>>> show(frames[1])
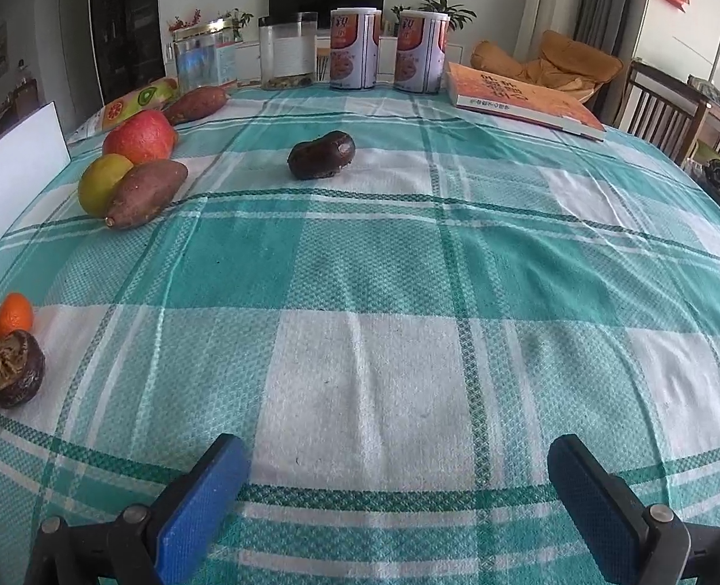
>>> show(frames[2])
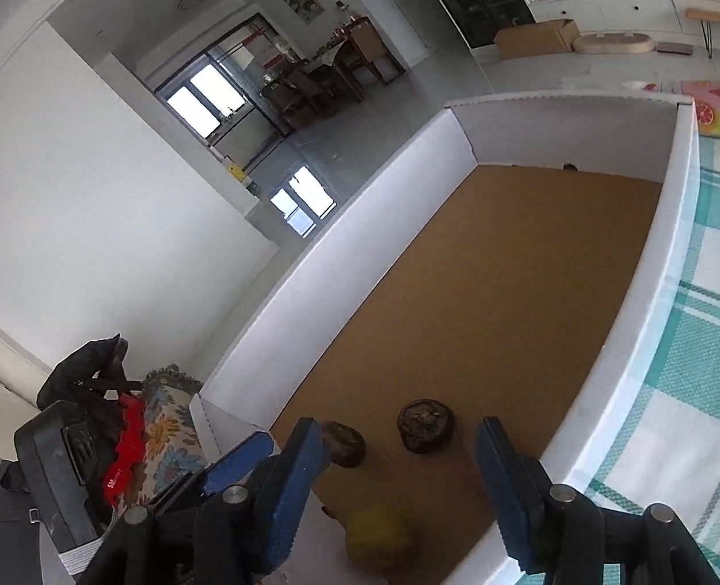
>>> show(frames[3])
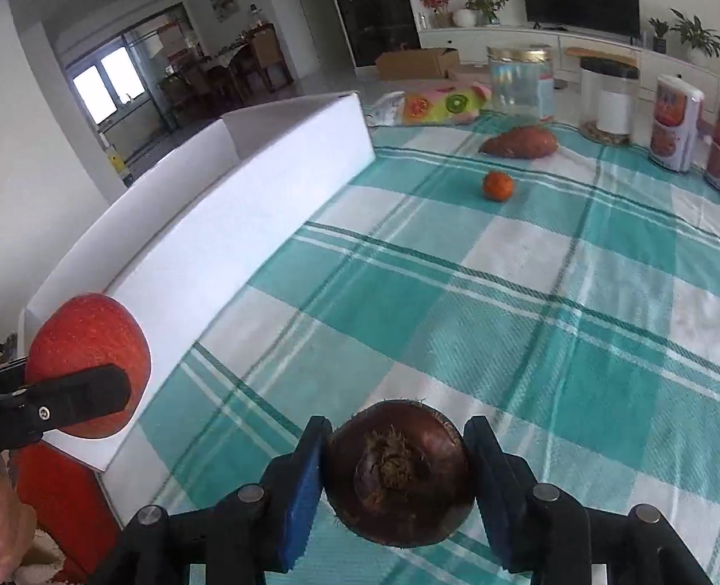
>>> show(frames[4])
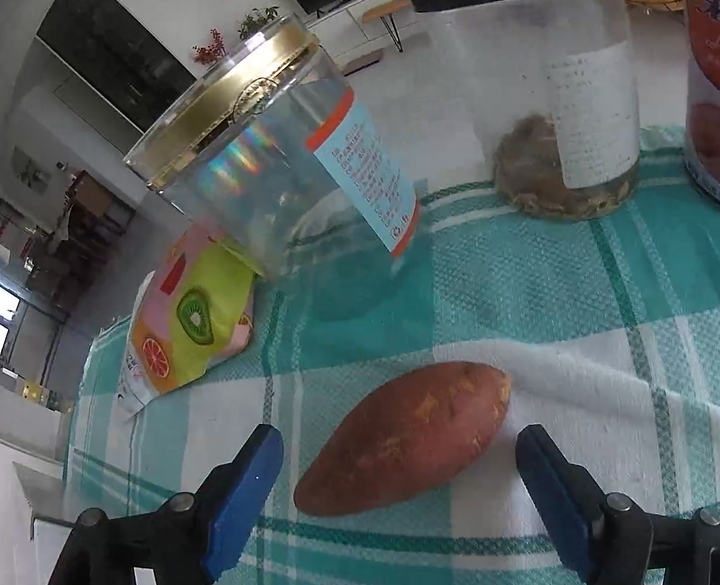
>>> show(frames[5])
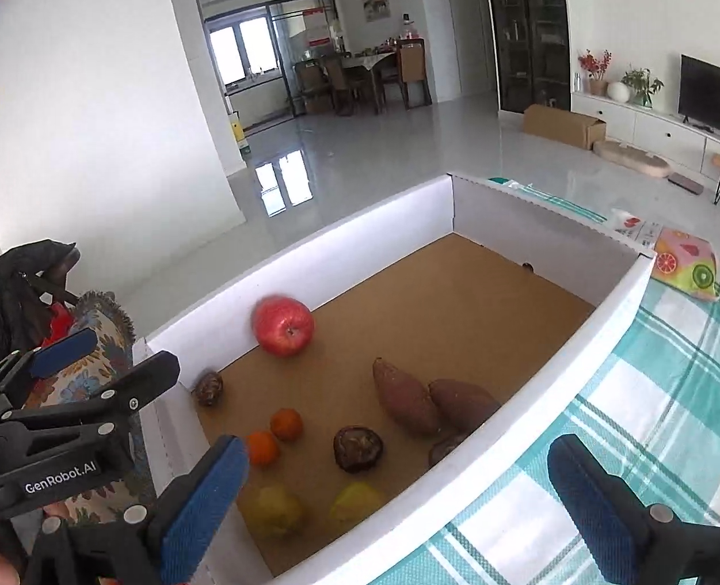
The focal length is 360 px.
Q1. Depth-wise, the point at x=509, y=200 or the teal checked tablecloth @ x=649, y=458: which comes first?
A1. The teal checked tablecloth @ x=649, y=458

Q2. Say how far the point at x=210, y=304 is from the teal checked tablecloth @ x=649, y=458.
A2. 47.3 centimeters

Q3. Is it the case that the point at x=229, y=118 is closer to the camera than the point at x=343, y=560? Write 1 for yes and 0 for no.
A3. 0

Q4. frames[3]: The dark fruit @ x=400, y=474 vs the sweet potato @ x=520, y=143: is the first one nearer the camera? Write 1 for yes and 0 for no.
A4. 1

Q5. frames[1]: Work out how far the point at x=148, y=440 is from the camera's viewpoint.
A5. 10.8 centimeters

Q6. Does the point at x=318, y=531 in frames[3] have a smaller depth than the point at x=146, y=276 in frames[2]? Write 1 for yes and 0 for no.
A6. 1

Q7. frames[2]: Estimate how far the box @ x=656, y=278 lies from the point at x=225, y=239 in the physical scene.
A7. 201.9 centimeters

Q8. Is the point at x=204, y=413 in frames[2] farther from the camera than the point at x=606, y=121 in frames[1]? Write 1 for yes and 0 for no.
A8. 0

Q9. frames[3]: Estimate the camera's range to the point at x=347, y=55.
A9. 371.1 centimeters

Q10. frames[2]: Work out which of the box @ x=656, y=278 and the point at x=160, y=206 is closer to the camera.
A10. The box @ x=656, y=278

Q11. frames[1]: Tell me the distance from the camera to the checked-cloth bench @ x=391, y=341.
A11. 14.1 centimeters

